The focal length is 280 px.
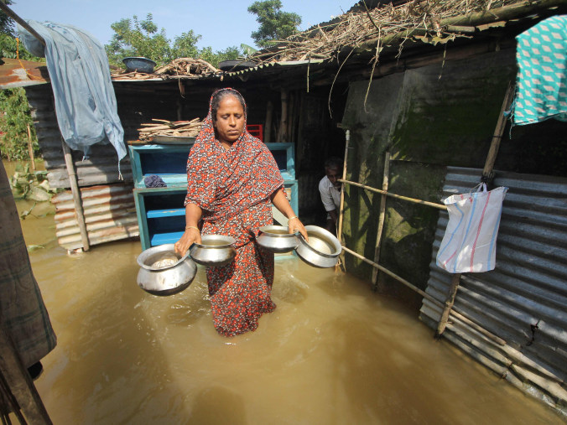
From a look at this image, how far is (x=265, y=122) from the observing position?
6.25 meters

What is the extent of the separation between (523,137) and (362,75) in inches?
84.1

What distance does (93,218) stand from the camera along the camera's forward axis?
5548mm

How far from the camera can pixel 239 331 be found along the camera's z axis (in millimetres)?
3001

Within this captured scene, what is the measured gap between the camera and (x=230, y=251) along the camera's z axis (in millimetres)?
2308

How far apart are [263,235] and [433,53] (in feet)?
8.55

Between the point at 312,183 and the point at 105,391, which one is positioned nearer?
the point at 105,391

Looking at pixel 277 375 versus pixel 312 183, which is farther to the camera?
pixel 312 183

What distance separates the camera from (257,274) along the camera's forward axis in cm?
287

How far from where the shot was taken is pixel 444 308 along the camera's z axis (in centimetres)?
290

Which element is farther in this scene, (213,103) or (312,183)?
(312,183)

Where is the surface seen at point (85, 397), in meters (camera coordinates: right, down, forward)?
(-1.73, 1.62, 2.52)

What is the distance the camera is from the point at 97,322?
139 inches

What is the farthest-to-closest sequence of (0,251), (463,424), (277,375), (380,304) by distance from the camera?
(380,304)
(277,375)
(463,424)
(0,251)

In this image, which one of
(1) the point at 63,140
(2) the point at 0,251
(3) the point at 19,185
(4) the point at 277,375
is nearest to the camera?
(2) the point at 0,251

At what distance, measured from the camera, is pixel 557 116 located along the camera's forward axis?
5.58 feet

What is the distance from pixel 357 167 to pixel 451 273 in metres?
1.94

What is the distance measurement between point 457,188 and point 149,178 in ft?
13.2

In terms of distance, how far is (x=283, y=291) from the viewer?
4.09 meters

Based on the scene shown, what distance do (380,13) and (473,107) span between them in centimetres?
216

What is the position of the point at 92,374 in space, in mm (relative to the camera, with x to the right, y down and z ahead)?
(-1828, 1555, 2762)

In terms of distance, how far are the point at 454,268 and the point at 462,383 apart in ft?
3.43

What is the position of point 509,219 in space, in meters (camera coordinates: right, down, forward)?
(1.98, 0.06, 2.42)
